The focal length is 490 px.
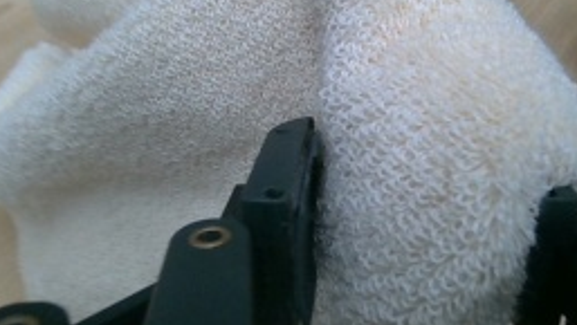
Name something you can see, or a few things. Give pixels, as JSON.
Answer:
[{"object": "towel", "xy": [335, 97]}]

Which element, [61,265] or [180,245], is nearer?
[180,245]

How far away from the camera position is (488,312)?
74 mm

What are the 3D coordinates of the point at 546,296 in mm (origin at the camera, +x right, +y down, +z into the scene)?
(42, 22, 76)

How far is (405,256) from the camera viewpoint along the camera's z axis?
0.075 meters

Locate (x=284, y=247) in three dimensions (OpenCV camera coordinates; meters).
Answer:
(0.000, 0.013, 0.075)

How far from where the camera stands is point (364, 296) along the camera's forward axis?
3.07 inches

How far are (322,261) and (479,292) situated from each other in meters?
0.026

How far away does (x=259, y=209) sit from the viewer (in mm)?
74

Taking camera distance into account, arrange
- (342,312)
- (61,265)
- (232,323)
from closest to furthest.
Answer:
(232,323), (342,312), (61,265)

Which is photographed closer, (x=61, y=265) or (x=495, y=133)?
(x=495, y=133)

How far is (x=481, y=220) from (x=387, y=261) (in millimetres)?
16

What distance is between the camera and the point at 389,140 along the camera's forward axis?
8.0cm

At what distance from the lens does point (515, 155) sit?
0.073m

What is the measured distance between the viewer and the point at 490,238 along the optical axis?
2.82 inches

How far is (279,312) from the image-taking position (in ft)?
0.256

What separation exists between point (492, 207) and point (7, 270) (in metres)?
0.203
